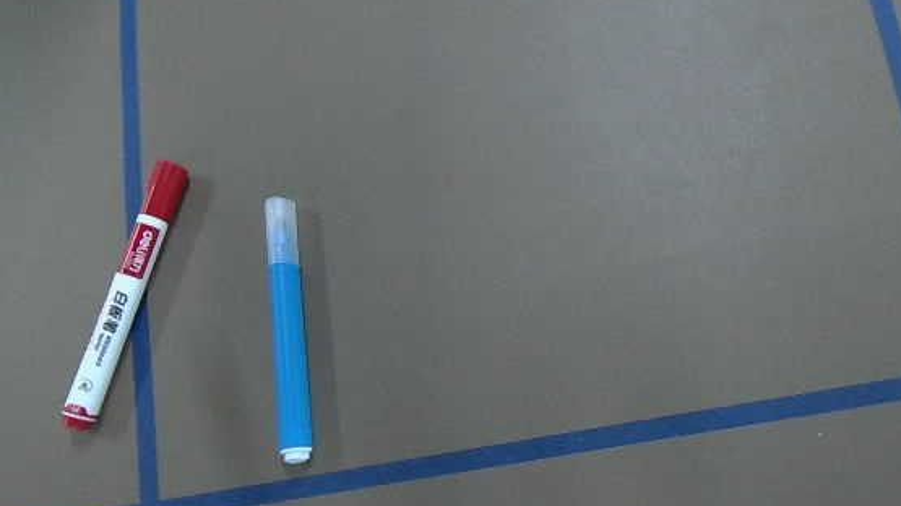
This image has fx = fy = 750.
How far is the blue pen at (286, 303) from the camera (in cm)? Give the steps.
Physical size ~ 13.4 cm
Endpoints: (280, 198), (297, 463)
Size in pixels = sqrt((297 - 280)**2 + (463 - 198)**2) = 266 px
Depth = focal length * physical size / size in pixels = 750 * 13.4 / 266 = 37.8 cm
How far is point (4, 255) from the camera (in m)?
0.410
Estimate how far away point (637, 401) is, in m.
0.345
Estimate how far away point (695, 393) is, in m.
0.342
